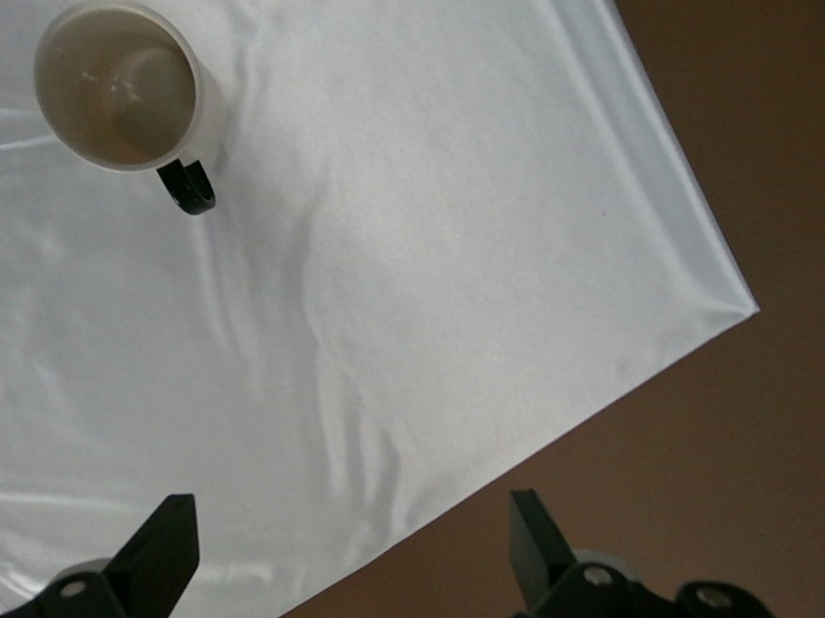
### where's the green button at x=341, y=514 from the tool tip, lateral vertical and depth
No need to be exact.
no green button in view

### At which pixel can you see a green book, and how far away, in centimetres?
no green book visible

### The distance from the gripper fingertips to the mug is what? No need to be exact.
around 35 centimetres

